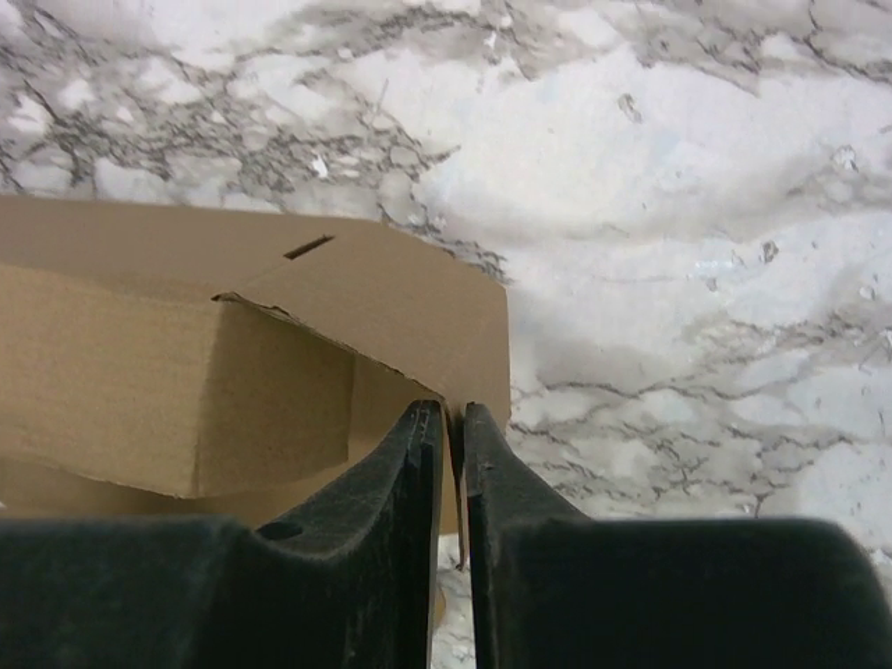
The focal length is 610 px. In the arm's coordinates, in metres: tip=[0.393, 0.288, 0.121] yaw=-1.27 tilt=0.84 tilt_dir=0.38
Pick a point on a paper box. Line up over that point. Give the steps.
Paper box: at (151, 358)
Going straight down, the gripper lands at: (483, 375)
Offset right in the image: about -0.065 m
Offset up in the image: about 0.015 m
Image right, in the arm's axes = (cos(yaw), sin(yaw)) = (cos(-1.27), sin(-1.27)) = (0.296, -0.955)
Image up, in the arm's axes = (-sin(yaw), cos(yaw)) = (0.955, 0.296)
Move = offset right * image right + offset up * image up = -0.065 * (0.296, -0.955) + 0.015 * (0.955, 0.296) = (-0.005, 0.067) m
Target = tip + move = (0.393, 0.288) + (-0.005, 0.067) = (0.388, 0.355) m
Length of the move = sqrt((-0.005)^2 + 0.067^2) = 0.067 m
Lined up to begin with (within 0.02 m)? 0.067 >= 0.02, so no
